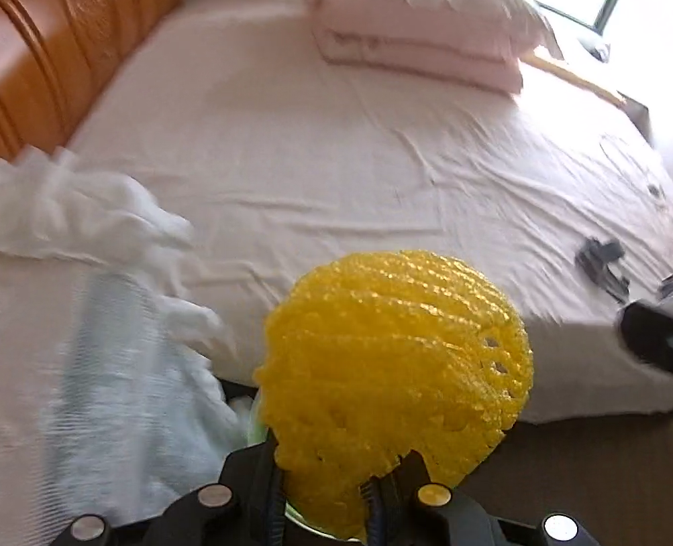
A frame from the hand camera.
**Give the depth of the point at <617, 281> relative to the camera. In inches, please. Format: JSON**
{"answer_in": 29.6}

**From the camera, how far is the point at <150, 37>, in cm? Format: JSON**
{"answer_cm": 109.9}

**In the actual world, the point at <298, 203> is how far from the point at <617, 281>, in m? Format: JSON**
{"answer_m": 0.687}

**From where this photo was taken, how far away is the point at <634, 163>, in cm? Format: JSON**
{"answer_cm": 114.9}

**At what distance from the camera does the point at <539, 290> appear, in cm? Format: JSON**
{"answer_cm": 68.3}

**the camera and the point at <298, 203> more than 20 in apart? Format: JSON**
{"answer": true}

